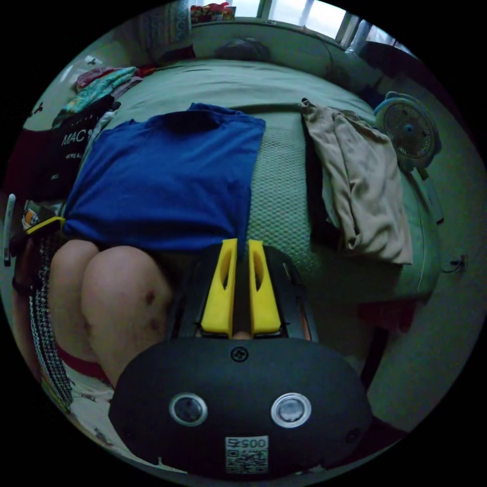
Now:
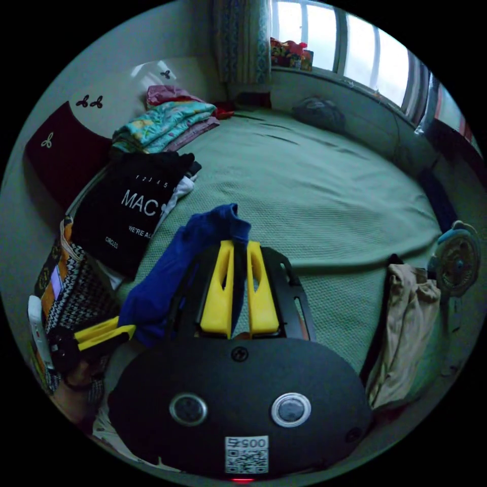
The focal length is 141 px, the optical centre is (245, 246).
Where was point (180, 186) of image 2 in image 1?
[103, 117]
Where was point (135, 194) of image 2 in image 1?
[70, 134]
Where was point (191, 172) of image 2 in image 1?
[113, 108]
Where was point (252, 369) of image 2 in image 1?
on the gripper
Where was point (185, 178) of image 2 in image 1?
[107, 112]
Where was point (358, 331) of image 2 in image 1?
[278, 150]
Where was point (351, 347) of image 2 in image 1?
[273, 164]
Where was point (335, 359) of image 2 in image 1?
on the gripper
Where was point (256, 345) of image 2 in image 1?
on the gripper
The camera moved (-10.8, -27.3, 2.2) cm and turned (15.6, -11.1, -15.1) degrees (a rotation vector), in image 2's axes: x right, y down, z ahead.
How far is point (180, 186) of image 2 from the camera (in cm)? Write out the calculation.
Match in image 1: (103, 117)
Lens distortion: too large to triangulate
Depth by eye ~ 35.3 cm
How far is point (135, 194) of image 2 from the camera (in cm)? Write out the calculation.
Match in image 1: (70, 134)
Lens distortion: too large to triangulate
Depth by eye ~ 28.6 cm
